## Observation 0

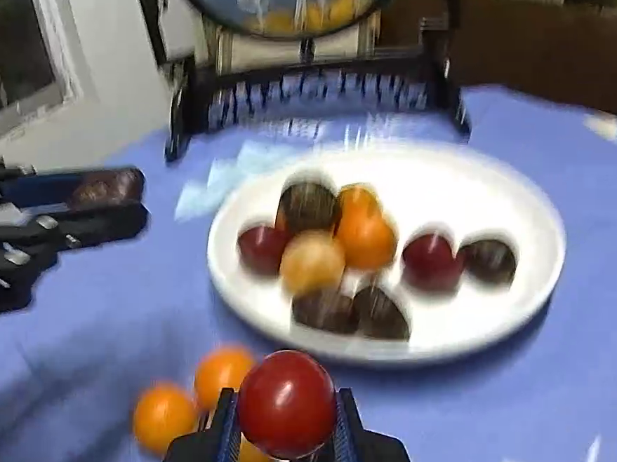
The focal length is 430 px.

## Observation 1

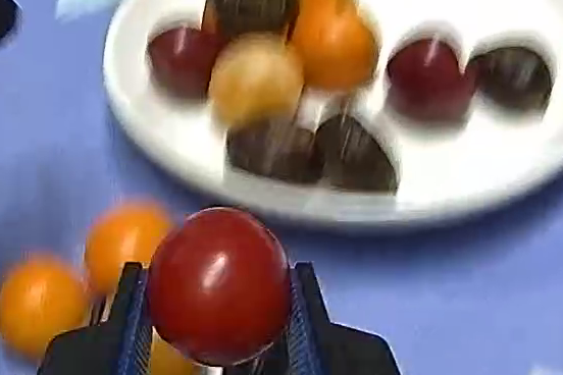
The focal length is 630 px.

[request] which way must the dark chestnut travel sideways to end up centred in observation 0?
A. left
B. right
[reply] A.
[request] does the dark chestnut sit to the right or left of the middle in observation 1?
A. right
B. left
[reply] A.
